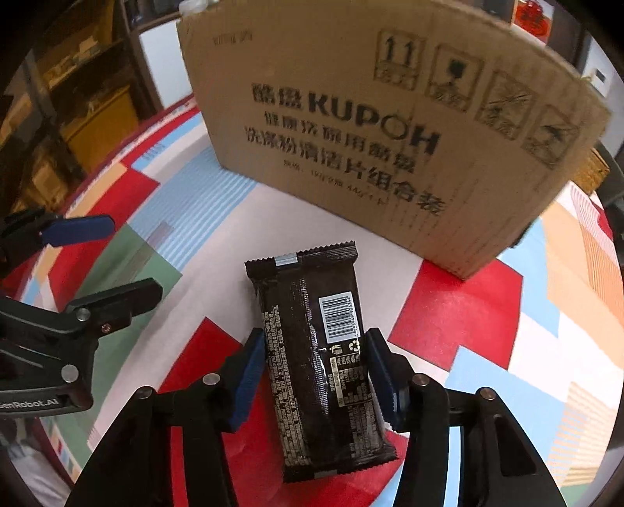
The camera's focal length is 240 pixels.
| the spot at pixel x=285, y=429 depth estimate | 99 millimetres |
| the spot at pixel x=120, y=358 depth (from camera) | 127 millimetres |
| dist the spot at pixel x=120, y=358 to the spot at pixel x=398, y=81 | 234 millimetres |
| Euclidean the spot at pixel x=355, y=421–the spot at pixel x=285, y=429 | 35 millimetres |
